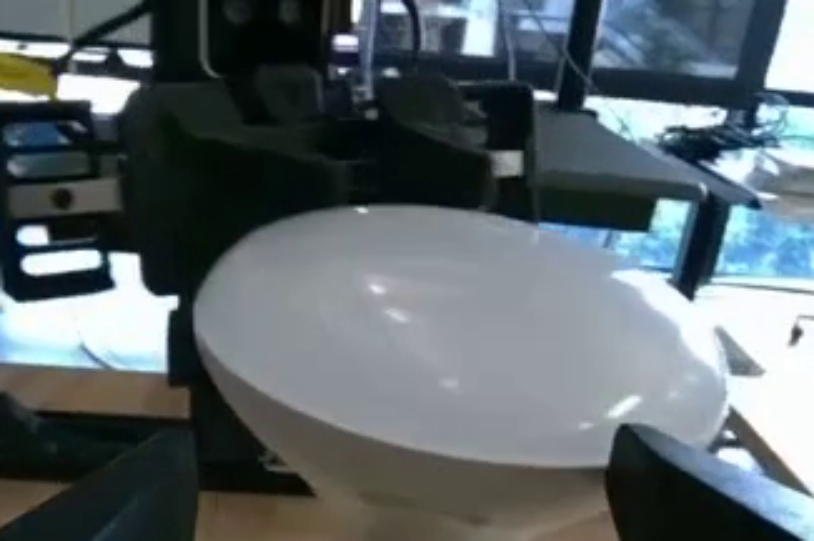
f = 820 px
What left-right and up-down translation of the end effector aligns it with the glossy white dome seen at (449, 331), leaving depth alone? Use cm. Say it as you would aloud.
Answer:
One centimetre to the right, one centimetre up
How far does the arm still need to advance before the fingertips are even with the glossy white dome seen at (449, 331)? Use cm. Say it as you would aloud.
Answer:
Three centimetres
